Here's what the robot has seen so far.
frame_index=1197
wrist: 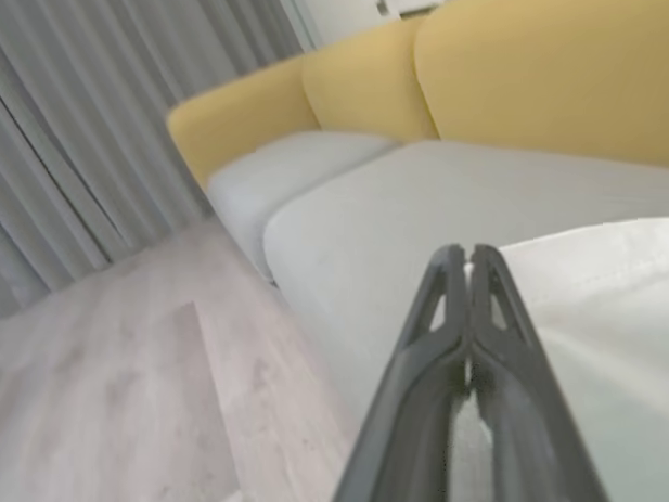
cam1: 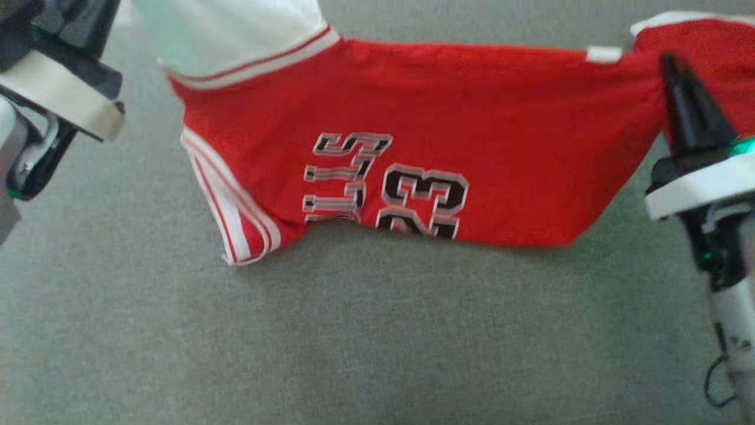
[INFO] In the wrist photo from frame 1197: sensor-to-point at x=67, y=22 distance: 3.08 m
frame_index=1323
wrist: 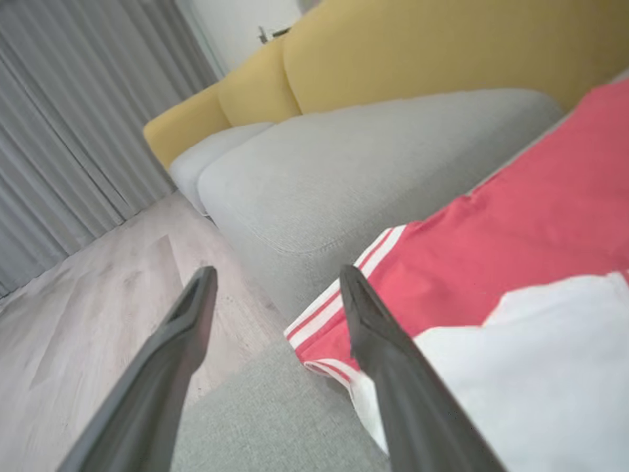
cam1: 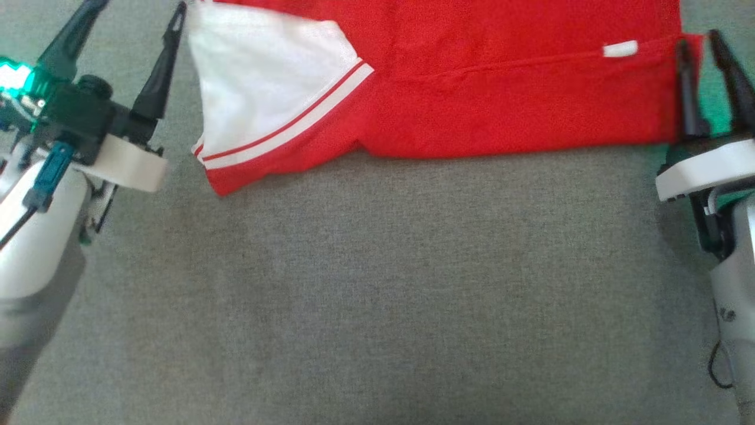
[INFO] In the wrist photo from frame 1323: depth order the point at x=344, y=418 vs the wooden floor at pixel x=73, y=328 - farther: the wooden floor at pixel x=73, y=328
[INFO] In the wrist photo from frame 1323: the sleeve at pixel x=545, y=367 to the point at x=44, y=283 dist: 3.23 m
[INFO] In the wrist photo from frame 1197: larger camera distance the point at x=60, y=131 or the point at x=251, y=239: the point at x=60, y=131
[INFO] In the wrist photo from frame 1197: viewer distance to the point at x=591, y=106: 0.88 m
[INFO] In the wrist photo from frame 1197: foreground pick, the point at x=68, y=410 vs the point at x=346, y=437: the point at x=346, y=437
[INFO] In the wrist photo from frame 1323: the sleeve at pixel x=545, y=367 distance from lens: 0.15 m
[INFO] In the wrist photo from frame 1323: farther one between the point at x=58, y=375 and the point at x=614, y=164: the point at x=58, y=375
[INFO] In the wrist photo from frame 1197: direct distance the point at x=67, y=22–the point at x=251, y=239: 2.17 m
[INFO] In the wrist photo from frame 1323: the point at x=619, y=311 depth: 0.16 m
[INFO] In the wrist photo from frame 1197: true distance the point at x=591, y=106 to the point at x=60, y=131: 3.02 m
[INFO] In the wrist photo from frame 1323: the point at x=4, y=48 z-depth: 2.30 m
